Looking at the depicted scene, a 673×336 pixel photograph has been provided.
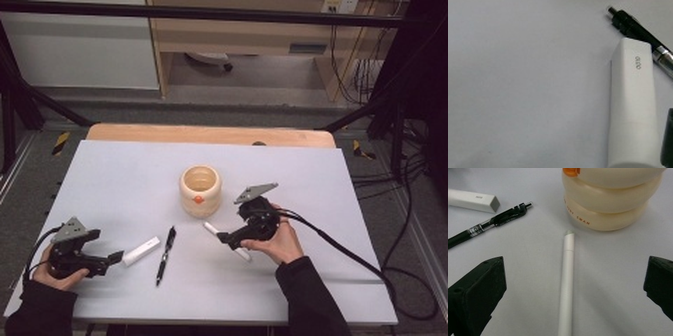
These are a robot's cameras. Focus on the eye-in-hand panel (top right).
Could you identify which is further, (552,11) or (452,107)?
(552,11)

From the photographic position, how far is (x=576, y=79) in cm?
16.7

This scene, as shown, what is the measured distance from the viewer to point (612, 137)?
129 mm

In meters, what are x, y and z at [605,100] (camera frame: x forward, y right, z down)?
(0.162, 0.027, 0.010)

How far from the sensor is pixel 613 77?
6.39 inches

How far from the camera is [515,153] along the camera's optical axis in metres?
0.126

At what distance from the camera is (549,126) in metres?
0.141

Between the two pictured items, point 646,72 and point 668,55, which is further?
point 668,55

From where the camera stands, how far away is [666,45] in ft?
0.693

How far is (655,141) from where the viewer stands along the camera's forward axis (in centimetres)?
12.4

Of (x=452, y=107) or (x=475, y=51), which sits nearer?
(x=452, y=107)

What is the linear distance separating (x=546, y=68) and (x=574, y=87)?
2.2 centimetres

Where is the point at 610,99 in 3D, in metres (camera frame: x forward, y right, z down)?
(0.163, 0.030, 0.010)

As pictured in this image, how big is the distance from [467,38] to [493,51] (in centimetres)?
2.1

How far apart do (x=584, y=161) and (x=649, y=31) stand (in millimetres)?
132

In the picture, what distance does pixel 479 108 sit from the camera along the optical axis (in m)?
0.137

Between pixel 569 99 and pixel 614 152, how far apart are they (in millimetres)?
45

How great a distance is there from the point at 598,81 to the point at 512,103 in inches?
2.32

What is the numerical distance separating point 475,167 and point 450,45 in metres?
0.086

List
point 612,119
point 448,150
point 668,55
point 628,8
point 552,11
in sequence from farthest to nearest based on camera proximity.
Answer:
point 628,8, point 552,11, point 668,55, point 612,119, point 448,150

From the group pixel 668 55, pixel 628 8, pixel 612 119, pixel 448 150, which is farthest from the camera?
pixel 628 8

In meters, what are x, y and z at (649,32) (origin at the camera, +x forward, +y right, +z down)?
(0.201, 0.064, -0.037)

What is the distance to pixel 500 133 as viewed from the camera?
0.131m
